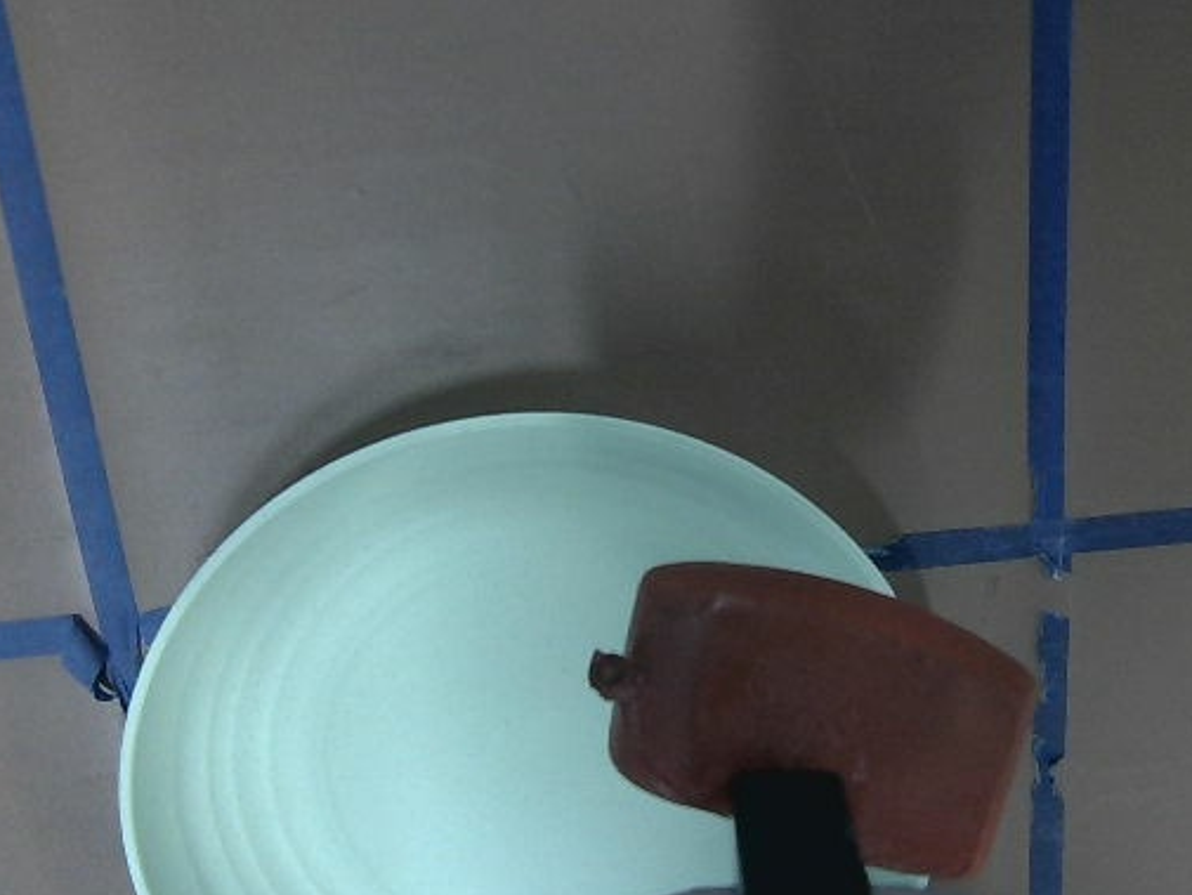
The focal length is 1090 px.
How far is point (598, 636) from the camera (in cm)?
28.5
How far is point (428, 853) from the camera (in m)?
0.295
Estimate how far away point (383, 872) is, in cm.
29.4
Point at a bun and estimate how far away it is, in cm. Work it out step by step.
Position in the image: (824, 711)
Endpoints: (625, 649), (1014, 774)
Apparent size = √((1014 - 625)² + (774 - 649)²) = 409 px
Physical size ≈ 6.2 cm
Depth = focal length × physical size / apparent size = 1090 × 6.2 / 409 = 16.5 cm
